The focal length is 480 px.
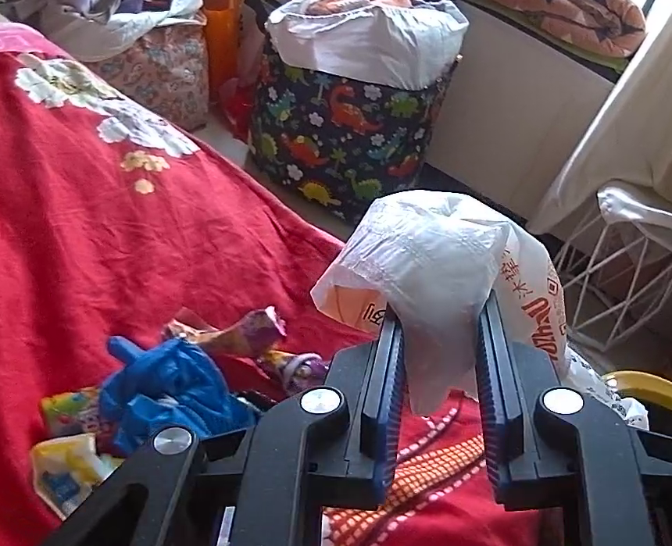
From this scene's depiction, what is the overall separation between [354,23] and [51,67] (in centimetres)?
71.6

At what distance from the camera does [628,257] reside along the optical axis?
45.89 inches

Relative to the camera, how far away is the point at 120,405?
0.731ft

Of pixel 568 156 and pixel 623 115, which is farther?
pixel 568 156

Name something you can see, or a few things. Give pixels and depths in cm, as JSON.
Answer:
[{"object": "crumpled white plastic bag", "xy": [437, 271], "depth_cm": 11.4}]

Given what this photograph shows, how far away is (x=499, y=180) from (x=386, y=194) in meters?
0.44

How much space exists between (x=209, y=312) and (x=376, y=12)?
2.993 ft

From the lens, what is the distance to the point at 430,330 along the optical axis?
112 millimetres

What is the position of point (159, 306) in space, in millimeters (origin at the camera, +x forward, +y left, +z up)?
(315, 122, -26)

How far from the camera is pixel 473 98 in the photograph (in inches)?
54.07

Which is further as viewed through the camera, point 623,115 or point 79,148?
point 623,115

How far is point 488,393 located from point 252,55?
1634mm

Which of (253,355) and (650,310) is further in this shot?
(650,310)

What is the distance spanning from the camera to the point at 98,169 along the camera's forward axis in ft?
1.26

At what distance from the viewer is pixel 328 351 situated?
0.35m

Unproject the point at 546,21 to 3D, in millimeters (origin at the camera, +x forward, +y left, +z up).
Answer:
(1168, -599, 733)

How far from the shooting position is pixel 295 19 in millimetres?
989

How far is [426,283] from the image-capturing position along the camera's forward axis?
0.372 ft
